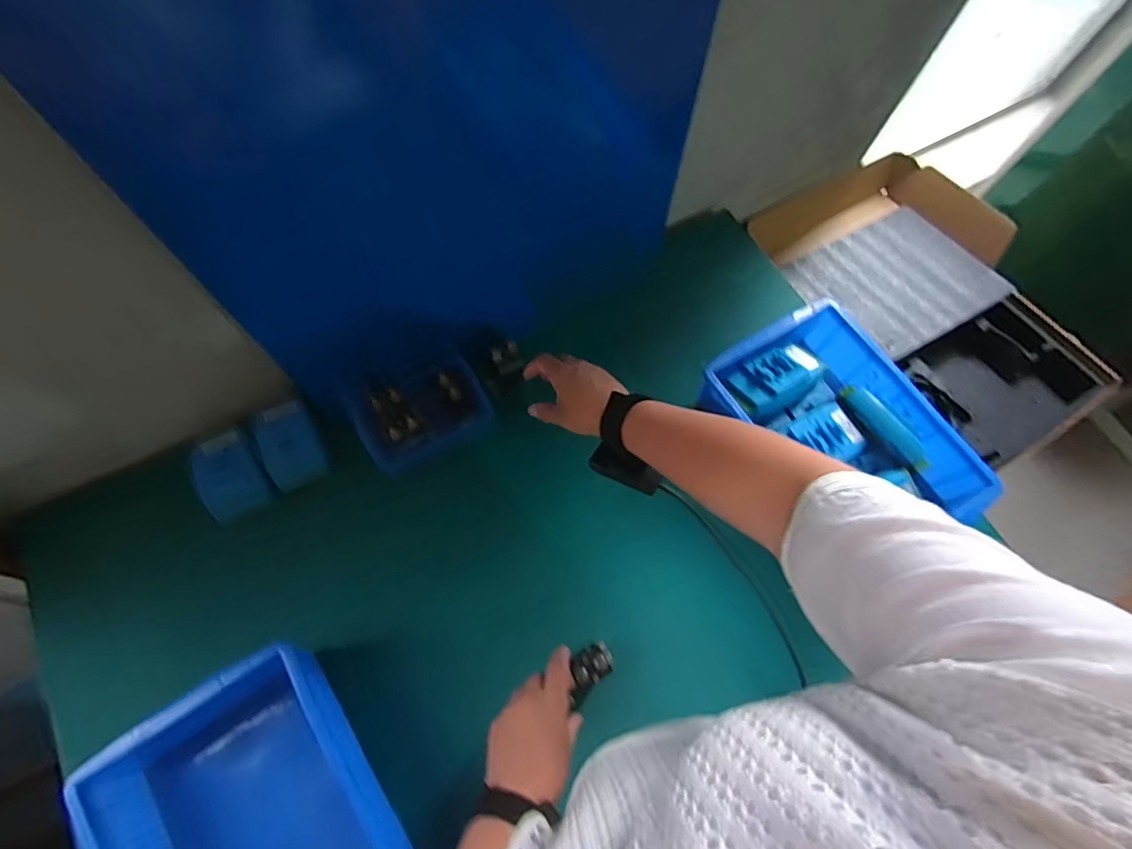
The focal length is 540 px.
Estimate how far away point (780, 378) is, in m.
0.621
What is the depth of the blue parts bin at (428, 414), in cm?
60.9
